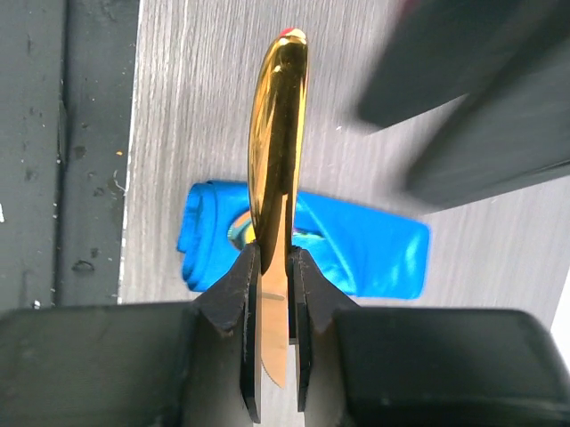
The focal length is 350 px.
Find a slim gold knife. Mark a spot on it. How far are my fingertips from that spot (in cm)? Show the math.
Where the fingertips would meet: pixel (279, 255), depth: about 14.9 cm
Slim gold knife: pixel (278, 116), depth: about 10.1 cm
Forward = object depth - fingertip depth = 10.1 - 14.9 = -4.8 cm
Right of the fingertips: about 0.0 cm
Down from the fingertips: about -4.6 cm
Distance = sqrt(forward^2 + right^2 + down^2) = sqrt((-4.8)^2 + 0.0^2 + (-4.6)^2) = 6.6 cm
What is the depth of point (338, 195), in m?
0.338
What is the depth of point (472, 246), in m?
0.454
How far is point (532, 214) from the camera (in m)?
0.503
